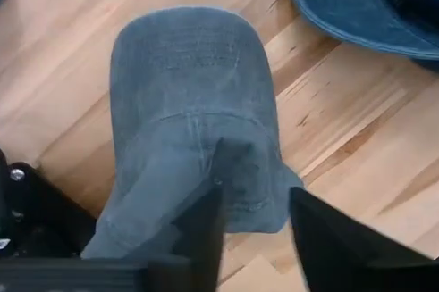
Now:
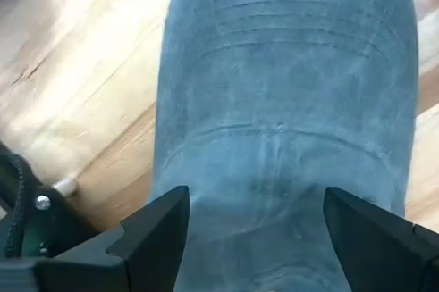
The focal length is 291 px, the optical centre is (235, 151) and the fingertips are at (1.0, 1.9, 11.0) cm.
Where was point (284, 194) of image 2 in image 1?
[209, 147]
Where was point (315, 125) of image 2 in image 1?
[216, 108]
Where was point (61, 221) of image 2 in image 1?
[34, 190]
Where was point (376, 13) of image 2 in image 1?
[236, 44]
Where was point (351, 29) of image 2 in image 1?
[225, 54]
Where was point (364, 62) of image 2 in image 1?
[236, 70]
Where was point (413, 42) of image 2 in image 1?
[262, 56]
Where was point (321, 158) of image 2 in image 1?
[222, 125]
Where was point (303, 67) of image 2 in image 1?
[203, 77]
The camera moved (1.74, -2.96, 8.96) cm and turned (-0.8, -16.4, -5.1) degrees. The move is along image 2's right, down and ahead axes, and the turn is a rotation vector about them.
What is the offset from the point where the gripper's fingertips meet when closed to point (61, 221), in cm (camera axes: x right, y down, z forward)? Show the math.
Same point in image 1: (34, 190)
Lens distortion: small
Without the rotation = (34, 190) rotated by (0.8, 16.4, 5.1) degrees = (137, 169)
Disparity in x = 137 - 61 = 76 px
Pixels from centre = 137 - 235 = -98 px
Depth = (focal length * move right - pixels from centre * move ahead) / disparity = (291 * 1.74 - (-98) * 8.96) / 76 = (506.34 - (-878.08)) / 76 = 1384.42 / 76 = 18.2 cm
Right of the camera = (x - centre x) * depth / focal length = (61 - 235) * 18.2 / 291 = -10.9 cm
Down from the camera = (y - centre y) * depth / focal length = (221 - 151) * 18.2 / 291 = 4.4 cm
Offset = (right, down, depth) - fingertips = (-10.9, 4.4, 18.2) - (1.0, 1.9, 11.0) = (-11.9, 2.5, 7.2) cm
Would closing now pinch that exact spot? no
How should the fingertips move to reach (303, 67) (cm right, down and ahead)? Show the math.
Same point in image 1: (203, 77)
Lens distortion: small
Without the rotation = (203, 77) rotated by (0.8, 16.4, 5.1) degrees = (294, 73)
Disparity in x = 294 - 303 = -9 px, too small to triangulate
Depth by eye ~ 12.7 cm
Right of the camera = (x - centre x) * depth / focal length = (303 - 235) * 12.7 / 291 = 3.0 cm
Down from the camera = (y - centre y) * depth / focal length = (67 - 151) * 12.7 / 291 = -3.7 cm
Offset = (right, down, depth) - fingertips = (3.0, -3.7, 12.7) - (1.0, 1.9, 11.0) = (2.0, -5.6, 1.7) cm
Would closing now pinch that exact spot? no
